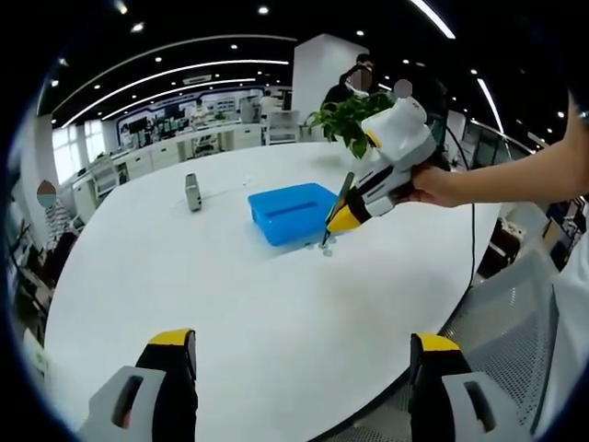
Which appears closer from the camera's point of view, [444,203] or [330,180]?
[444,203]

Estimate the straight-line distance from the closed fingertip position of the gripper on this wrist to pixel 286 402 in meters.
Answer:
0.113

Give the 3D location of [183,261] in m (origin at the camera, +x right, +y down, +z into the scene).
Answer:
(-0.213, 0.038, 0.293)

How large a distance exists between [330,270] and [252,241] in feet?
0.488

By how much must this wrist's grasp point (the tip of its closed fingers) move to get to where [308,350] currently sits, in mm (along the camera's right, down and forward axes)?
(1, 68, 80)

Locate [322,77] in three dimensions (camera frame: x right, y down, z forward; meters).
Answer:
(0.279, -2.551, 2.280)

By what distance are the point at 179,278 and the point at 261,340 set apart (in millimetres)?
171

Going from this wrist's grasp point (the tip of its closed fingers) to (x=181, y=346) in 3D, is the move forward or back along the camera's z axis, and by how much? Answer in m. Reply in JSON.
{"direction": "back", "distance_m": 0.042}

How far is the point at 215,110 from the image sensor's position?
13.679 feet

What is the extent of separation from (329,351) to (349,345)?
2.5cm

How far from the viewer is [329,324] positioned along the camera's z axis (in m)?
0.223

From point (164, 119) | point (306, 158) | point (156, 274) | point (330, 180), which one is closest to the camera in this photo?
point (156, 274)

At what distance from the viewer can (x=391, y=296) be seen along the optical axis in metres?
0.257

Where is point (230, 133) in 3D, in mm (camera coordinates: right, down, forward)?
(-1030, -1459, 2269)

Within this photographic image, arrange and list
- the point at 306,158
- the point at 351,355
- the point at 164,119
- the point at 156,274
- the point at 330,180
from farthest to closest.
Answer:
1. the point at 164,119
2. the point at 306,158
3. the point at 330,180
4. the point at 156,274
5. the point at 351,355

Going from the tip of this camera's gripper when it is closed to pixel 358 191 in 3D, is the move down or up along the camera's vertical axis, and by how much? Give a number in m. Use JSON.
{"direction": "up", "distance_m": 0.122}

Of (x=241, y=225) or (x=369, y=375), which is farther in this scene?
(x=241, y=225)

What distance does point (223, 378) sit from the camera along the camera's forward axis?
15.7 cm

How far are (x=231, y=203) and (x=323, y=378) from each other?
423 millimetres

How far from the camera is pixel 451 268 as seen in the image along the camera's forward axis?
30.3cm

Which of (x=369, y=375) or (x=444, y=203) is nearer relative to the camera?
(x=369, y=375)

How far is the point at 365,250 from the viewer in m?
0.338

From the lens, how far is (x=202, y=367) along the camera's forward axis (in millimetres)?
163

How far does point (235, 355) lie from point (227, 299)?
83mm

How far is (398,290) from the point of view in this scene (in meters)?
0.266

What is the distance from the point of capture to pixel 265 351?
0.192 metres

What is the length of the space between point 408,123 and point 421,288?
244 millimetres
